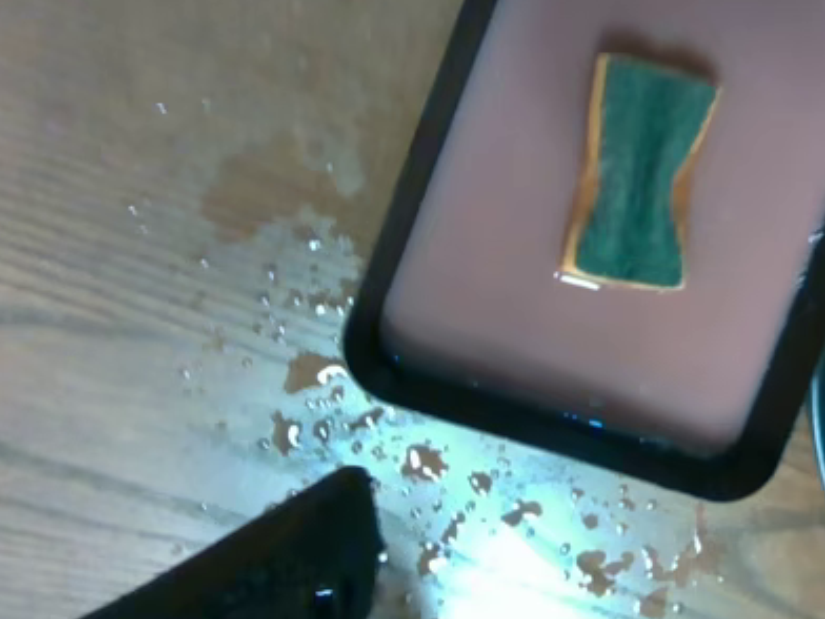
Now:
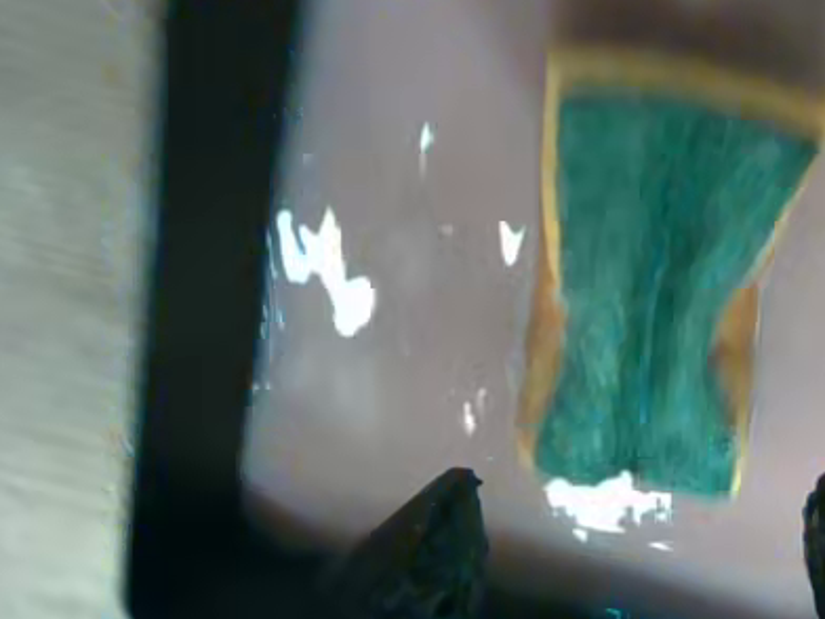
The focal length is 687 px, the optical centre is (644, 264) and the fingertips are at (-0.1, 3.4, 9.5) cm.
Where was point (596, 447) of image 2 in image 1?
[611, 247]
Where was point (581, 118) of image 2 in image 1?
[617, 75]
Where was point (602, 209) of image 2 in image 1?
[624, 117]
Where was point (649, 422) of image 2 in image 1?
[639, 236]
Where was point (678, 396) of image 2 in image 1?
[655, 220]
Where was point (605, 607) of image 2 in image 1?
[581, 404]
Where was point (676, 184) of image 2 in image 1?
[656, 109]
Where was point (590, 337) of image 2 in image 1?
[612, 182]
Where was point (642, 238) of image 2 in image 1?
[641, 132]
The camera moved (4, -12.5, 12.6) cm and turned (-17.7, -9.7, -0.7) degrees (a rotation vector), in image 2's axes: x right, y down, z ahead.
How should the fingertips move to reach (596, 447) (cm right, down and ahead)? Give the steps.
Same point in image 1: (611, 247)
Lens distortion: small
Corrected for the turn = (611, 247) rotated by (17.7, 9.7, 0.7) degrees = (732, 25)
Shift in y = 25 - 447 = -422 px
Pixels from centre = 25 - 264 = -239 px
Depth = (focal length * move down - pixels from centre * move ahead) / shift = (687 * (-12.5) - (-239) * 12.6) / (-422) = (-8587.5 - (-3011.4)) / (-422) = -5576.1 / (-422) = 13.2 cm
Right of the camera = (x - centre x) * depth / focal length = (596 - 644) * 13.2 / 687 = -0.9 cm
Down from the camera = (y - centre y) * depth / focal length = (447 - 264) * 13.2 / 687 = 3.5 cm
Offset = (right, down, depth) - fingertips = (-0.9, 3.5, 13.2) - (-0.1, 3.4, 9.5) = (-0.8, 0.1, 3.7) cm
Between the fingers? no
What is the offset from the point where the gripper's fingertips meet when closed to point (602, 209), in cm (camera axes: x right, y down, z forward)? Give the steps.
Same point in image 1: (624, 117)
Lens distortion: small
Corrected for the turn = (624, 117) rotated by (17.7, 9.7, 0.7) degrees = (750, -132)
Shift in y = -132 - 209 = -341 px
Pixels from centre = -132 - 264 = -396 px
Depth = (focal length * move down - pixels from centre * move ahead) / shift = (687 * (-12.5) - (-396) * 12.6) / (-341) = (-8587.5 - (-4989.6)) / (-341) = -3597.9 / (-341) = 10.6 cm
Right of the camera = (x - centre x) * depth / focal length = (602 - 644) * 10.6 / 687 = -0.6 cm
Down from the camera = (y - centre y) * depth / focal length = (209 - 264) * 10.6 / 687 = -0.8 cm
Offset = (right, down, depth) - fingertips = (-0.6, -0.8, 10.6) - (-0.1, 3.4, 9.5) = (-0.5, -4.2, 1.1) cm
Between the fingers? no
